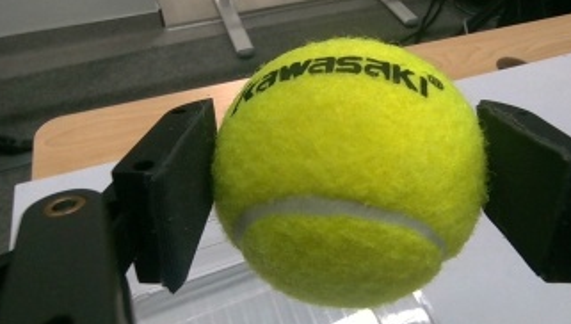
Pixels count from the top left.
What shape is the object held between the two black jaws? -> Round, like a sphere
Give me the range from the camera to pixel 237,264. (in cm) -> 27.6 centimetres
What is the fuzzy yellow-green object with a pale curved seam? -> A tennis ball
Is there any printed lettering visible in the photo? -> Yes, there is black lettering printed on an object.
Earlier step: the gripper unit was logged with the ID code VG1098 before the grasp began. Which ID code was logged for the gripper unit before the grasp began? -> The gripper unit was logged with the ID code VG1098.
